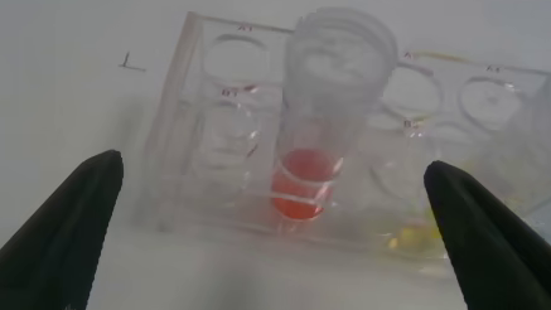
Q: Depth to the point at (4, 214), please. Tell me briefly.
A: Relative to the camera, the point at (4, 214) sits at a depth of 8.0 in.
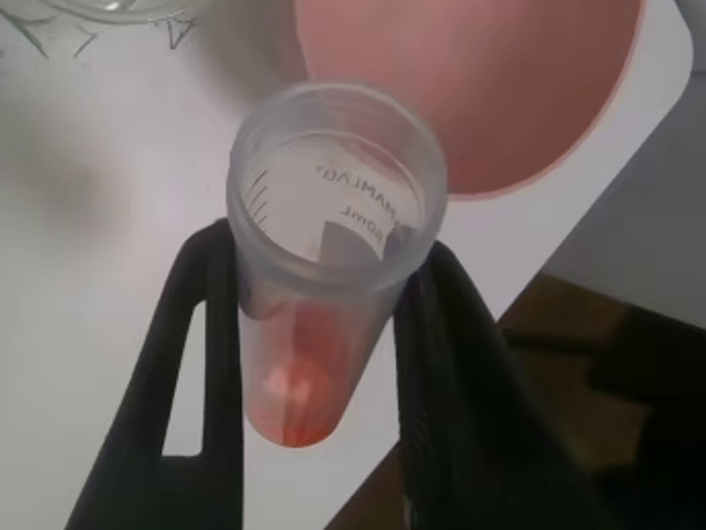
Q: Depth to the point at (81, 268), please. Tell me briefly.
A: Relative to the camera, the point at (81, 268) sits at a depth of 10.5 in.
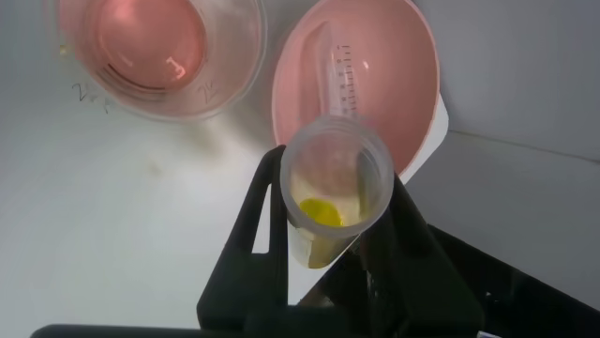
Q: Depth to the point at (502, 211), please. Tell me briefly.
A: Relative to the camera, the point at (502, 211) sits at a depth of 18.8 in.
